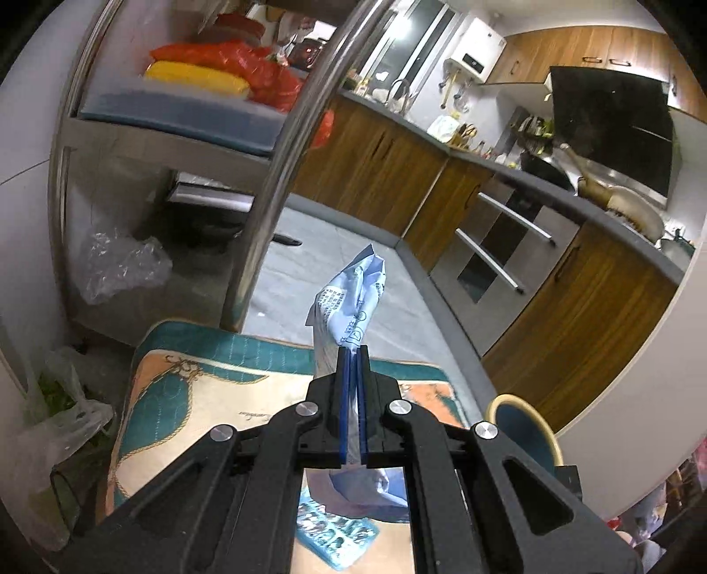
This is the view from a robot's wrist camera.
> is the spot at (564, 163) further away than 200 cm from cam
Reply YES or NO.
NO.
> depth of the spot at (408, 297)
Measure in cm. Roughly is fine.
133 cm.
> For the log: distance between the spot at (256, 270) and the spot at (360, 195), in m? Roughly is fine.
1.39 m.
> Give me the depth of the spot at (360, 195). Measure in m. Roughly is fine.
1.60 m.
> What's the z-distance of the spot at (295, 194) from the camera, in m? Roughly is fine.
1.53 m.
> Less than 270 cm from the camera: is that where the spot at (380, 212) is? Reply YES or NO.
YES.
